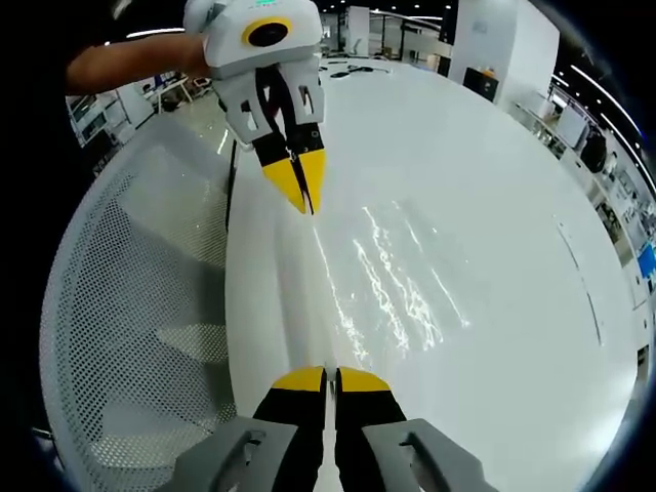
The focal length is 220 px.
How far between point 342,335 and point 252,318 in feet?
0.279

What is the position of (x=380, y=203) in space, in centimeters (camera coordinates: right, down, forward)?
(6.4, -7.6, 25.6)

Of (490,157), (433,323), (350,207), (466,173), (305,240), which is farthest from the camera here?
(490,157)

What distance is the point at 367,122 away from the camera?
372 mm

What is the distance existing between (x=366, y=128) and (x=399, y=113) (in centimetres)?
14.7

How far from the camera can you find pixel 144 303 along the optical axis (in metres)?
0.142

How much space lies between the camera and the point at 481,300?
0.193 metres

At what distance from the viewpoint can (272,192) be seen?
0.882 feet

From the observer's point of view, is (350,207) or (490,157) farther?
(490,157)

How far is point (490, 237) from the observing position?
0.762 feet

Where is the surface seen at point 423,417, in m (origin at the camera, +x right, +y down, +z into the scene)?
(0.084, 0.135, 0.143)

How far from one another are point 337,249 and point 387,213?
80 millimetres

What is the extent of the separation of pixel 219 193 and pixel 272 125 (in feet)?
0.609

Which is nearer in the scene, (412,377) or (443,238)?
(412,377)

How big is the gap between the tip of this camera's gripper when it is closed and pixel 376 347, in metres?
0.061

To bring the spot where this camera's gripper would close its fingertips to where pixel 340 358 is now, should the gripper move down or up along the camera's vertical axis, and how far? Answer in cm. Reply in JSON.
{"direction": "down", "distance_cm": 2.5}

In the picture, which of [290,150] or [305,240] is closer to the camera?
[290,150]

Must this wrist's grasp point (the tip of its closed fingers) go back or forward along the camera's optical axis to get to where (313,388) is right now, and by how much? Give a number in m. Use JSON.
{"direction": "back", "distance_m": 0.046}

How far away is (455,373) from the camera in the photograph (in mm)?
160

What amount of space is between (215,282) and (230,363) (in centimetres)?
9.3

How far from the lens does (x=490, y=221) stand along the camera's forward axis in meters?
0.245

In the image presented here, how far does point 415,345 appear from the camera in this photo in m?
0.176

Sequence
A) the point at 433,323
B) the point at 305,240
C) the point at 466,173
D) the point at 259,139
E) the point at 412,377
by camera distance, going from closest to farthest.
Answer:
the point at 259,139 → the point at 412,377 → the point at 433,323 → the point at 305,240 → the point at 466,173

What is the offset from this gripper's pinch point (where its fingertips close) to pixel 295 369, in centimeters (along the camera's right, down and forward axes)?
(-4.0, 3.4, 4.2)

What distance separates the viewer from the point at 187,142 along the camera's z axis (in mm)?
235

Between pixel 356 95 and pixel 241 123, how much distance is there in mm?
525

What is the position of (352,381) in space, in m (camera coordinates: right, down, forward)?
(0.011, 0.055, 0.092)
